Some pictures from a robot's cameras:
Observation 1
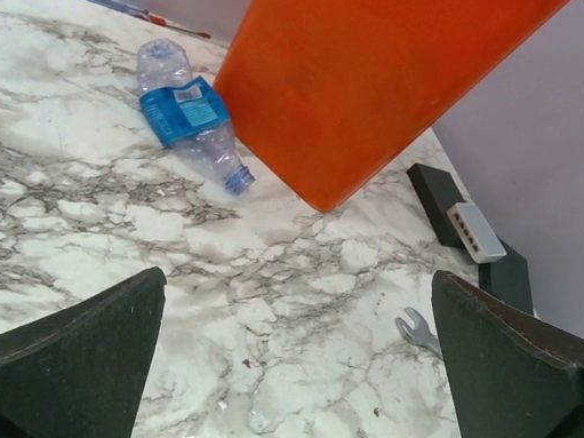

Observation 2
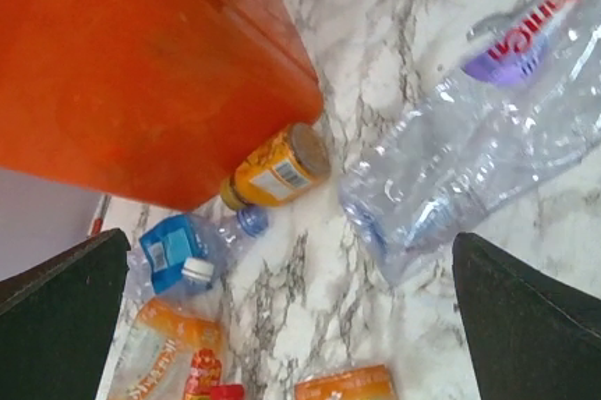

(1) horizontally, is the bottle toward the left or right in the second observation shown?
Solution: right
